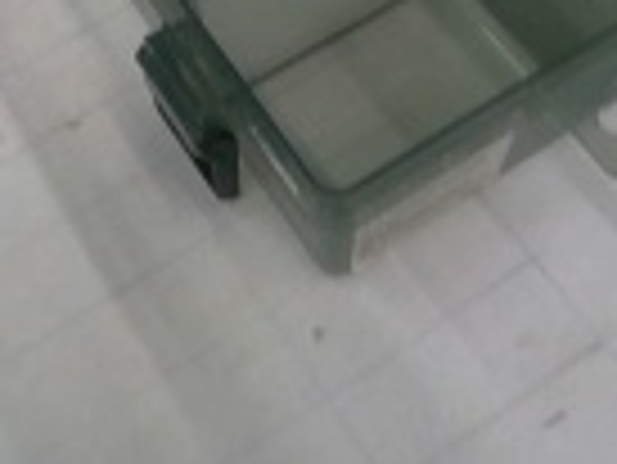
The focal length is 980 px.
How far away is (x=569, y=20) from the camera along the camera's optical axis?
186 mm

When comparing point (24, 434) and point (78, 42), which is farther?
point (78, 42)

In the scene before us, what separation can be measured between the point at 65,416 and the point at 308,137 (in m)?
0.074

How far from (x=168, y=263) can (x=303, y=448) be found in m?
0.044

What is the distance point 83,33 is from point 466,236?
0.312ft

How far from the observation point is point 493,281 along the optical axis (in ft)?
0.631

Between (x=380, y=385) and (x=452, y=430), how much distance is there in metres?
0.015

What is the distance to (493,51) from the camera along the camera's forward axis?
211 mm

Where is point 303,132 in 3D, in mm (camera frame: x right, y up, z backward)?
(-1, 21, -204)

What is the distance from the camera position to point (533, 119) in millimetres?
175

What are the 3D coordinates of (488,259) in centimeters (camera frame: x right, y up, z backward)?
(3.4, -0.5, -19.4)

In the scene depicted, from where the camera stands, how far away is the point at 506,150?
0.180m

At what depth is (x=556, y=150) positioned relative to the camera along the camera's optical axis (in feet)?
0.665

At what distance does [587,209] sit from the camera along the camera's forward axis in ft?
0.650

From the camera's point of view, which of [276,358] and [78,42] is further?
[78,42]

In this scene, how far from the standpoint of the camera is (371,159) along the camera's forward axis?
20.1cm

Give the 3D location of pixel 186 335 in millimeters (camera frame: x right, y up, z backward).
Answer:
(-23, -20, -188)

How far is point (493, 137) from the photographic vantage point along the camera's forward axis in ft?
0.548

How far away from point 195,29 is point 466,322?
7.5 centimetres
